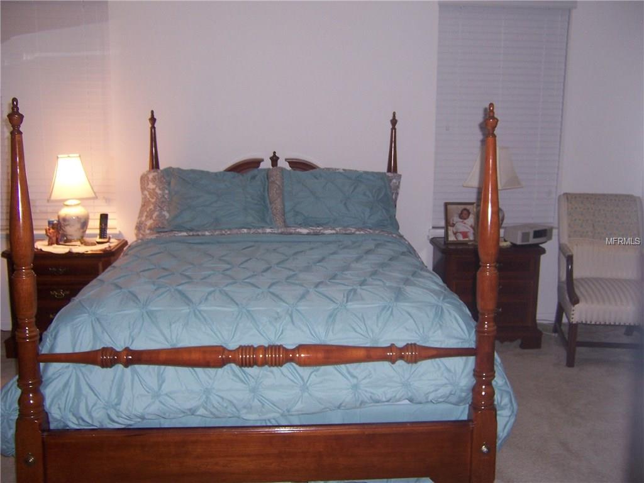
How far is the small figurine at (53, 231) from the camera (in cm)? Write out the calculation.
Endpoints: (51, 219), (53, 244)
Real size ≈ 16.2 cm
Apparent size = √((53 - 51)² + (244 - 219)²) = 25 px
Focal length ≈ 610 px
Depth = focal length · real size / apparent size = 610 · 16.2 / 25 = 395.3 cm
